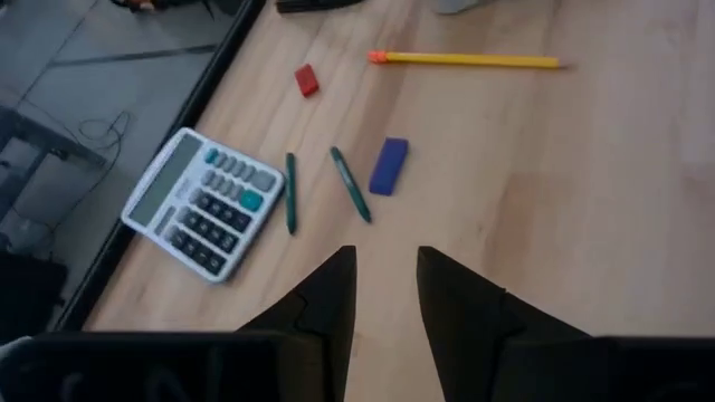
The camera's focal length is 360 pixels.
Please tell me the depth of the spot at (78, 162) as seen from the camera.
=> The spot at (78, 162) sits 261.1 cm from the camera.
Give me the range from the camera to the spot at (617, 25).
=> The distance from the camera to the spot at (617, 25) is 27.0 cm.
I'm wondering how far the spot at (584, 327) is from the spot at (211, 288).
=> Going straight from the spot at (211, 288) to the spot at (584, 327) covers 29.3 cm.
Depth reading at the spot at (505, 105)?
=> The distance between the lens and the spot at (505, 105) is 28.2 cm.
